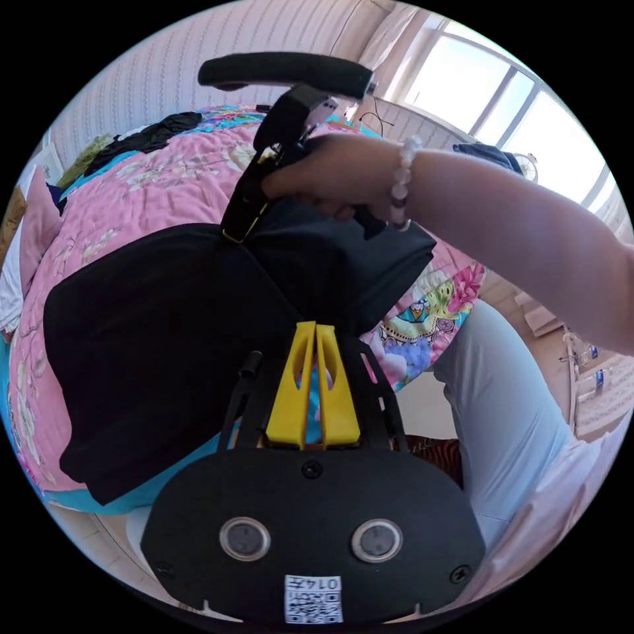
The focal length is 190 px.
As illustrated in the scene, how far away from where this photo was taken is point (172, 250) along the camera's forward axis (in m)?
0.16

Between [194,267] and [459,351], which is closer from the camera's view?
[194,267]

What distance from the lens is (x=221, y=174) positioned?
0.891ft

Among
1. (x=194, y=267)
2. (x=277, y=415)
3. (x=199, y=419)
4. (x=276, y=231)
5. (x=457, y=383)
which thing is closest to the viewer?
(x=277, y=415)

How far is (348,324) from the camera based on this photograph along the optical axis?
197mm

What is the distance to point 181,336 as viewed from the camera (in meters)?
0.14

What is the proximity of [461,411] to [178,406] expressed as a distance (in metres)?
0.42

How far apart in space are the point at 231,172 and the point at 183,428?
43.7cm

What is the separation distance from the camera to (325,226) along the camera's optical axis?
235 mm

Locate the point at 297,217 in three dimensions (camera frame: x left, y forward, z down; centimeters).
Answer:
(2.9, 23.1, -14.6)

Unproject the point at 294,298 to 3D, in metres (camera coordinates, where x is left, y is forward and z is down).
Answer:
(0.025, 0.190, -0.026)

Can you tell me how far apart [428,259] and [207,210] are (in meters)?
0.36

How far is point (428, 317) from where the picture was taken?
0.28 m

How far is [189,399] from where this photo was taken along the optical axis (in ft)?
0.41

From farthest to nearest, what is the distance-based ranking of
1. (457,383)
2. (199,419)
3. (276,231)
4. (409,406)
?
(409,406), (457,383), (276,231), (199,419)

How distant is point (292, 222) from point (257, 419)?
23.5 cm

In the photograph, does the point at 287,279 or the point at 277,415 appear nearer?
the point at 277,415

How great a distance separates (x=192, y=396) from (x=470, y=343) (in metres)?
0.45

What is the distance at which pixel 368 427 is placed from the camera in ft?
0.21

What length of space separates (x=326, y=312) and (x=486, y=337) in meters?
0.35

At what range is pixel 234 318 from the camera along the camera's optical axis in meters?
0.16

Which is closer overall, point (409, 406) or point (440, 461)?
point (440, 461)

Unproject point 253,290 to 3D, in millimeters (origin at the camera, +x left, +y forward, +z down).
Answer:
(64, 174, -32)
